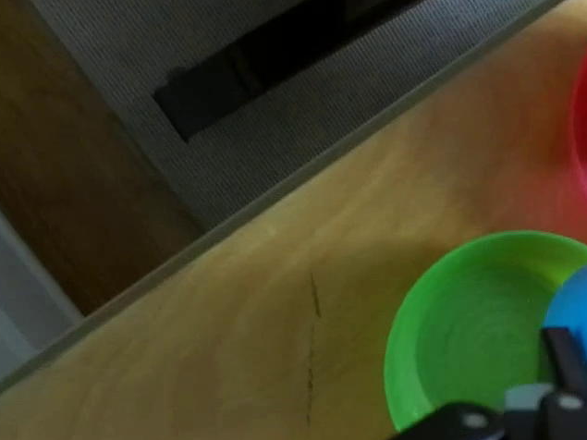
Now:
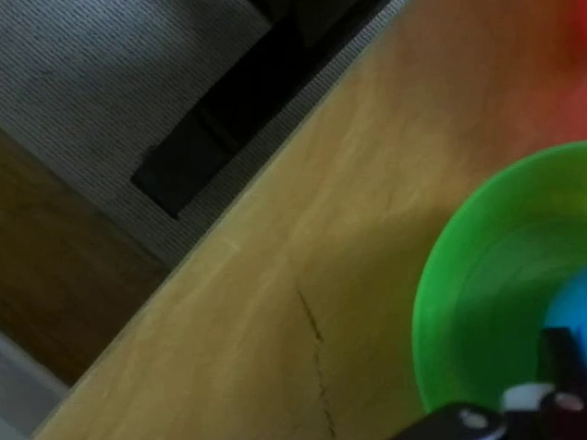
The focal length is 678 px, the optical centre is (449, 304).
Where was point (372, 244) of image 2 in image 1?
[374, 255]
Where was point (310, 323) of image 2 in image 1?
[313, 301]
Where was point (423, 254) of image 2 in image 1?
[410, 272]
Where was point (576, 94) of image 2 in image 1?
[551, 183]
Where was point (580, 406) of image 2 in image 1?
on the gripper
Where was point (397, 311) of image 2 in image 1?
[379, 309]
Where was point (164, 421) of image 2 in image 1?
[188, 346]
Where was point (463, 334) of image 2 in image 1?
[424, 337]
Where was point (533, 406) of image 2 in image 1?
on the gripper
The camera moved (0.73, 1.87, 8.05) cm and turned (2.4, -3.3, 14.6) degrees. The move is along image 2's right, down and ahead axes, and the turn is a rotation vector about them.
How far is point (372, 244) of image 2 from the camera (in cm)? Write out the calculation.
Match in image 1: (374, 255)
Lens distortion: small
Corrected for the turn = (374, 255) rotated by (-2.4, 3.3, -14.6) degrees = (407, 299)
Parallax in y = 299 - 244 = 55 px
Pixels from centre = 299 - 304 = -5 px
Depth = (focal length * move down - pixels from centre * move ahead) / parallax = (678 * 1.87 - (-5) * 8.05) / 55 = (1267.86 - (-40.25)) / 55 = 1308.11 / 55 = 23.8 cm
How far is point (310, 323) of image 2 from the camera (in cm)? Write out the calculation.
Match in image 1: (313, 301)
Lens distortion: small
Corrected for the turn = (313, 301) rotated by (-2.4, 3.3, -14.6) degrees = (360, 358)
Parallax in x = 360 - 310 = 50 px
Pixels from centre = 360 - 449 = -89 px
Depth = (focal length * move right - pixels from centre * move ahead) / parallax = (678 * 0.73 - (-89) * 8.05) / 50 = (494.94 - (-716.45)) / 50 = 1211.39 / 50 = 24.2 cm
